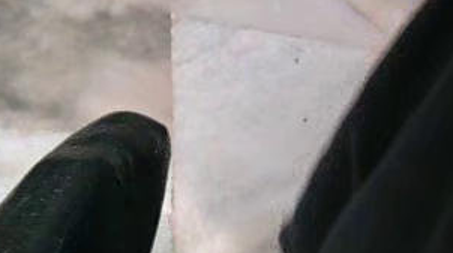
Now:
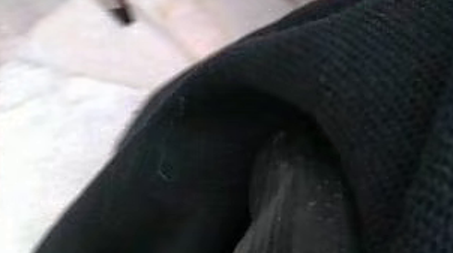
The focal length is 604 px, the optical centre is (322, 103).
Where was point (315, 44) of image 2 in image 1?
on the gripper
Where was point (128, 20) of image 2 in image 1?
out of view
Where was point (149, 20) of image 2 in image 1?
out of view
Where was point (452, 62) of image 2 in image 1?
on the gripper
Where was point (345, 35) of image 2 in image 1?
on the gripper
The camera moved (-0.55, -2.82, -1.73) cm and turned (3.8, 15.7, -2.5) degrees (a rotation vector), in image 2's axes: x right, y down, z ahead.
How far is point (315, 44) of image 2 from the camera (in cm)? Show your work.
Match in image 1: it moves with the camera, so can't triangulate
Depth by eye ≈ 7.6 cm
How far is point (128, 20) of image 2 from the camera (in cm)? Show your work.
Match in image 1: out of view, so can't triangulate
Depth by eye ≈ 103.2 cm
